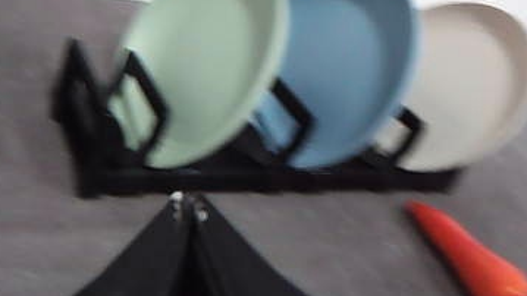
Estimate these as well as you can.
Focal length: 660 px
**Question:** Tool tip moves 30 centimeters along its heading. Still short of the rack at (x=132, y=153) afterwards? Write 1 for yes and 0 for no.
**Answer:** 1

**Question:** How far does the rack at (x=132, y=153) sit to either side of the jaws? Give it in centimeters. Count right as positive.
**Answer:** -4.6

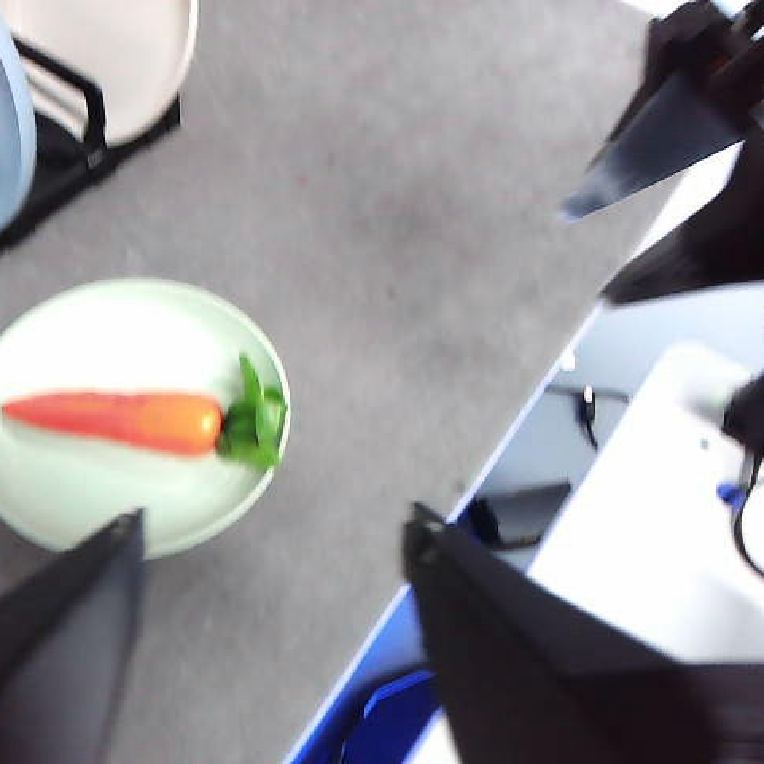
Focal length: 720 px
**Question:** Tool tip moves 46 centimeters along its heading. Still short of the carrot at (x=113, y=417) afterwards? Write 1 for yes and 0 for no.
**Answer:** 0

**Question:** How far does the carrot at (x=113, y=417) sit to either side of the jaws? Give it in centimeters. Use signs: + is right.
**Answer:** -10.2

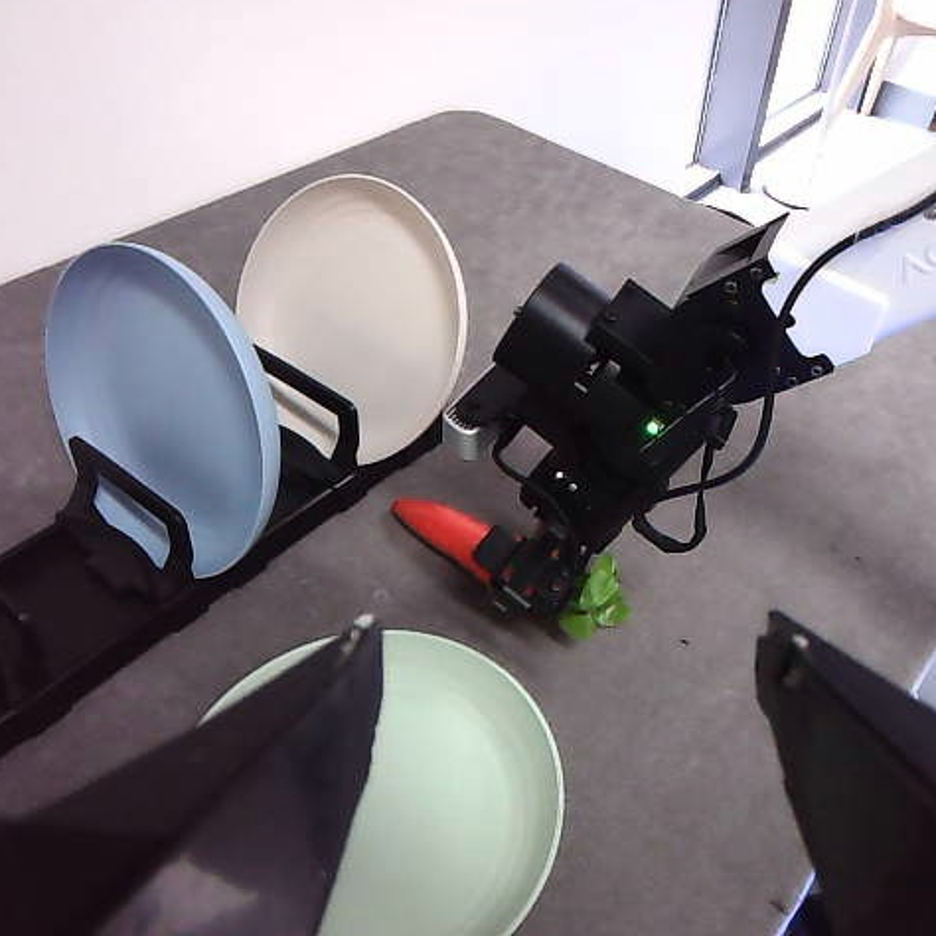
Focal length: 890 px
**Question:** Tool tip moves 14 centimeters along its heading. Still short of the green plate at (x=421, y=780) afterwards? Write 1 for yes and 0 for no.
**Answer:** 1

**Question:** How far does the green plate at (x=421, y=780) sit to either side of the jaws? Give it in centimeters. Use signs: + is right.
**Answer:** -8.2

